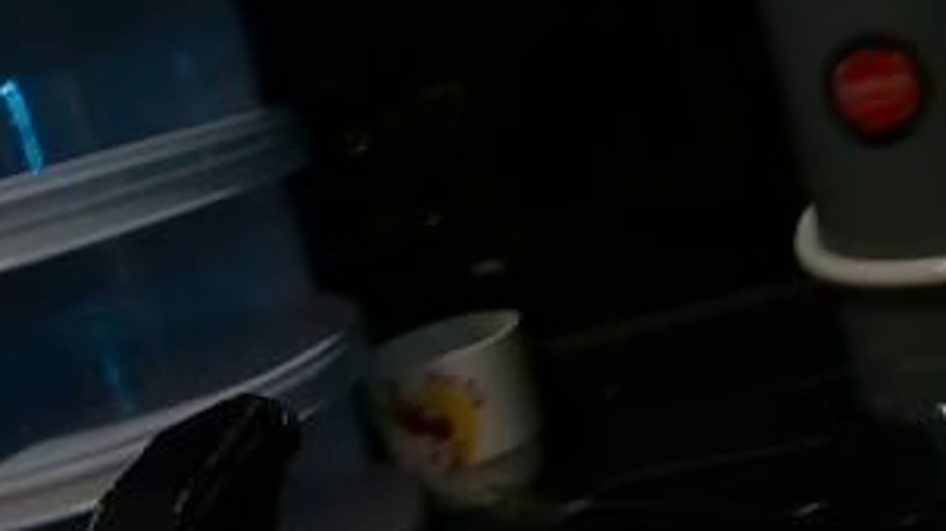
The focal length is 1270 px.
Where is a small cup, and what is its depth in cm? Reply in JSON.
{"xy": [451, 379], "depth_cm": 61.9}
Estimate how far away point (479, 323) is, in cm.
66.7
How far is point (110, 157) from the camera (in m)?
0.488
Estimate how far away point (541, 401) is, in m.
0.699
